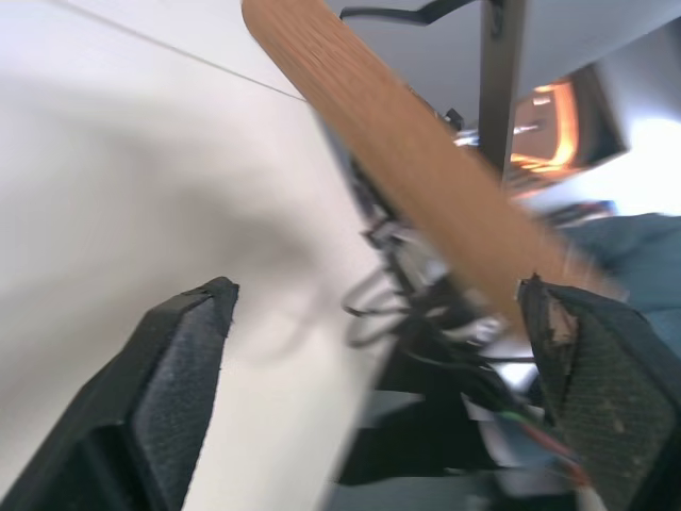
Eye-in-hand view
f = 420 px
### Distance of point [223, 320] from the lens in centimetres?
around 9.6 cm

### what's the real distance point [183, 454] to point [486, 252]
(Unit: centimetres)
around 9.2 cm

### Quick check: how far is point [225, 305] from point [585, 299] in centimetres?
around 7.5 cm

